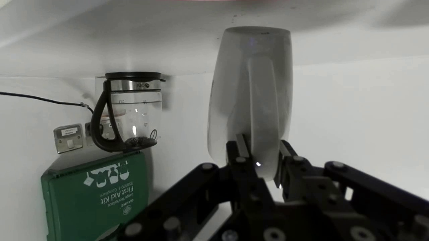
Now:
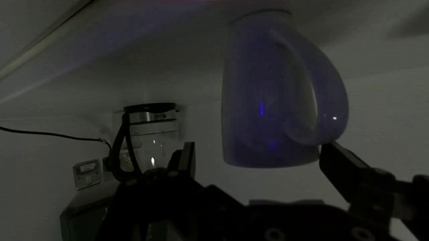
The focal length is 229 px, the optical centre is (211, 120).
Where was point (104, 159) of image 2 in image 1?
[86, 124]
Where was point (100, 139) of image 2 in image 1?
[81, 104]
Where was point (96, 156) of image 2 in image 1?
[78, 121]
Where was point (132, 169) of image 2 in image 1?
[113, 137]
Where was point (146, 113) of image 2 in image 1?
[129, 81]
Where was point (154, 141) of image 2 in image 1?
[136, 110]
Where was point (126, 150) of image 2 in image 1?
[108, 117]
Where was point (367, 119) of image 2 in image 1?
[348, 105]
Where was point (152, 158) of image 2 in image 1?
[133, 126]
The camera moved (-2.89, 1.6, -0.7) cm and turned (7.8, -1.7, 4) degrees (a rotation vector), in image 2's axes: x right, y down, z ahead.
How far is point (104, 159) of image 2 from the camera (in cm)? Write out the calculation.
In image 1: (86, 124)
Lens distortion: small
With the camera's turn undone = (86, 124) rotated by (-7.8, 1.7, -4) degrees = (95, 164)
Disparity in x = 95 - 104 = -9 px, too small to triangulate
Depth ≈ 83.2 cm
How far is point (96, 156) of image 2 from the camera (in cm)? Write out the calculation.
In image 1: (78, 121)
Lens distortion: small
With the camera's turn undone = (78, 121) rotated by (-7.8, 1.7, -4) degrees = (87, 161)
Disparity in x = 87 - 96 = -9 px, too small to triangulate
Depth ≈ 80.8 cm
